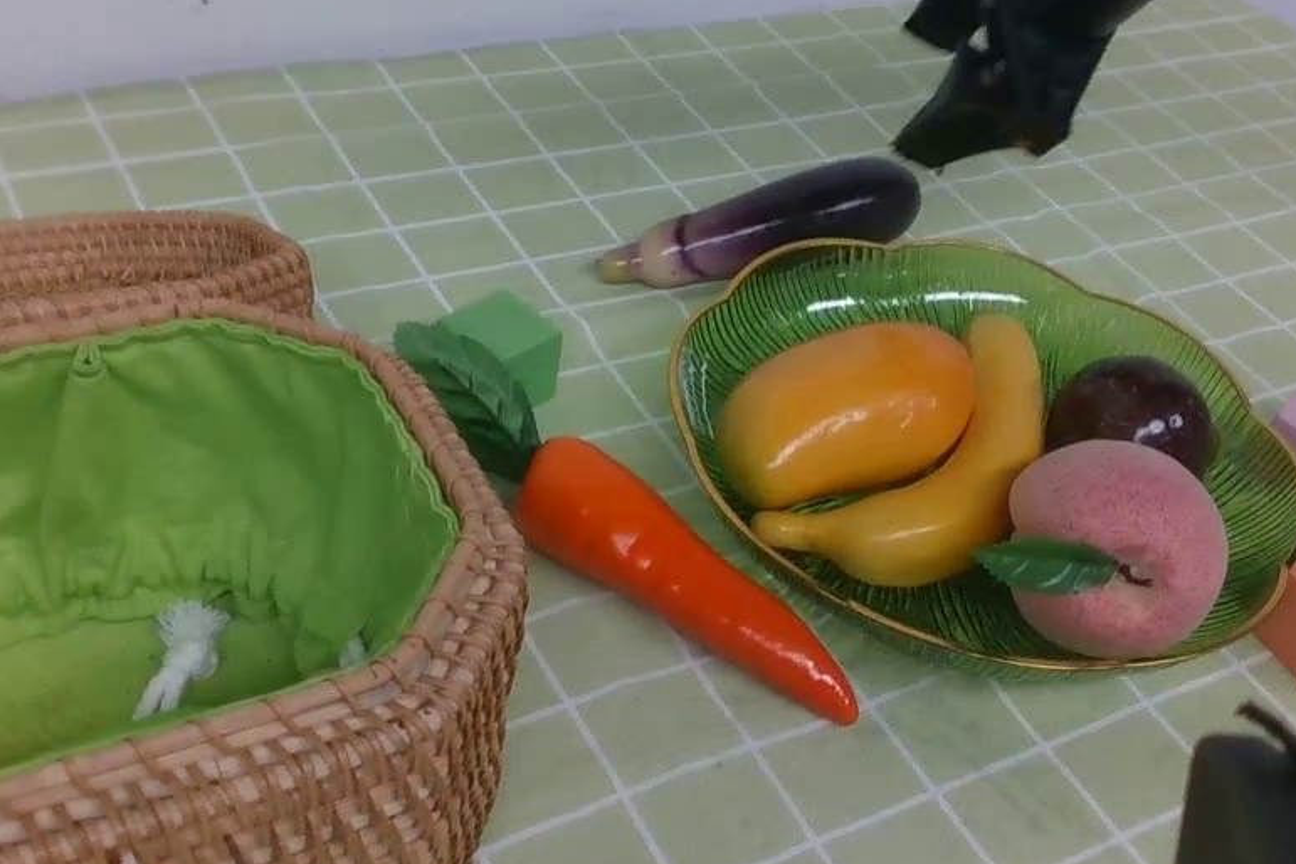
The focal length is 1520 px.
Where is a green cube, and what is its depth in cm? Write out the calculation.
Pixel: (500, 318)
Opposite edges: (470, 303), (559, 377)
Span in the image = sqrt((559 - 470)^2 + (377 - 303)^2) = 116 px
True span ≈ 4.5 cm
Distance = focal length * true span / span in the image = 1520 * 4.5 / 116 = 59.0 cm
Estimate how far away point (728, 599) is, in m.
0.511
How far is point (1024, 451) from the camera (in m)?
0.563
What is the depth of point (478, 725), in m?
0.369
